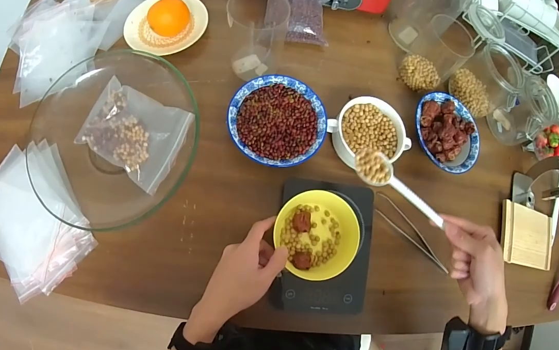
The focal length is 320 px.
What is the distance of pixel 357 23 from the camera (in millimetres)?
575

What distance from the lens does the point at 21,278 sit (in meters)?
0.366

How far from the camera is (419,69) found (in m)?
0.540

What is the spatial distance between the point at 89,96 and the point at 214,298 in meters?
0.392

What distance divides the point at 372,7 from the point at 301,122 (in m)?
0.303

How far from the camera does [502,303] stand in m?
0.300

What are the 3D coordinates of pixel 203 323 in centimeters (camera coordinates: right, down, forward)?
(-8.5, 17.0, 33.1)

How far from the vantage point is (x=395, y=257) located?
48.6 centimetres

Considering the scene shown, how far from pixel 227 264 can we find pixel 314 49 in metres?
0.401

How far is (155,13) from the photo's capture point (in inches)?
17.88

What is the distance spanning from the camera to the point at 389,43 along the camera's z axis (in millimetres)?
577

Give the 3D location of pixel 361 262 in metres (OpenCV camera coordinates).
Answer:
(0.127, 0.128, 0.458)

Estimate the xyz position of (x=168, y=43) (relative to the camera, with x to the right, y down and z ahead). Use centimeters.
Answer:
(-18.6, -23.8, 50.8)

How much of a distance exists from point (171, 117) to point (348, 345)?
50.0 cm

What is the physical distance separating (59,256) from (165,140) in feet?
0.807

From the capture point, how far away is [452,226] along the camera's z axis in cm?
34.6

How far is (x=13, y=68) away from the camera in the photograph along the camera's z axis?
459 millimetres

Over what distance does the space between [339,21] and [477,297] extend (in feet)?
1.720
